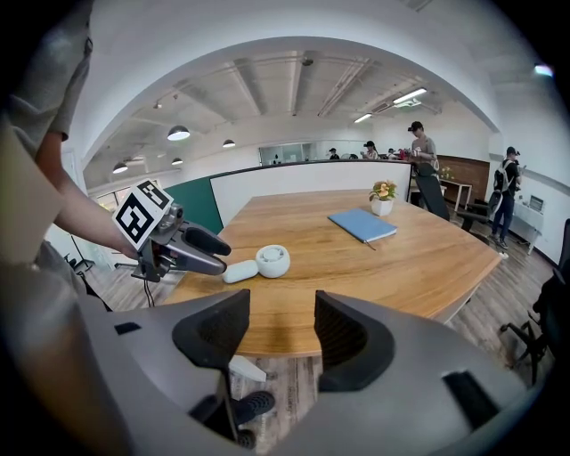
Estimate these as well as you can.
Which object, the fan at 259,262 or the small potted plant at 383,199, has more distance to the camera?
The small potted plant.

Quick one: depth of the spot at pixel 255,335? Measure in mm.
Around 166 mm.

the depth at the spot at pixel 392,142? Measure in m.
Around 4.130 m.

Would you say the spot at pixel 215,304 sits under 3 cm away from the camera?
Nope.

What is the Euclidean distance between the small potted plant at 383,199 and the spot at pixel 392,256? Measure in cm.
Around 29.1 cm.

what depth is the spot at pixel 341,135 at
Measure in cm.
Around 495.9 cm.

